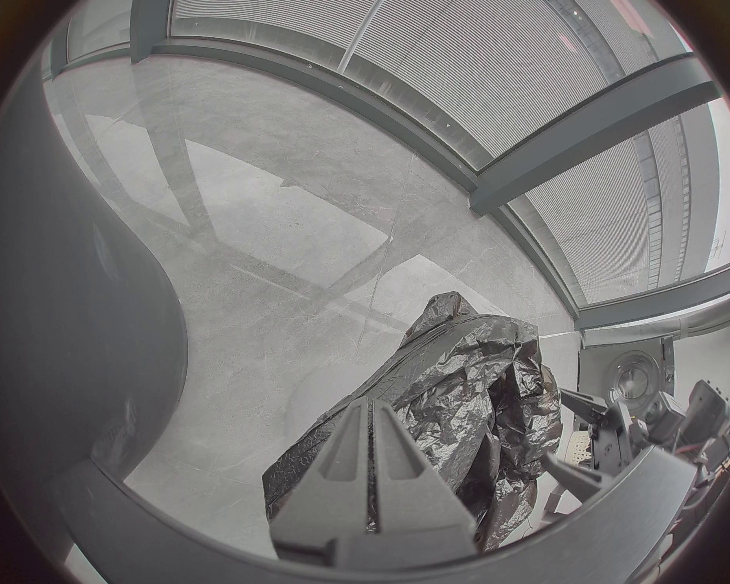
The point at column 405, row 260 sits 45 cm from the camera.
The z-distance from the camera to the point at column 286, row 362 is 30 cm.
From where the picture was taken, the point at column 437, row 269 is about 49 cm away.
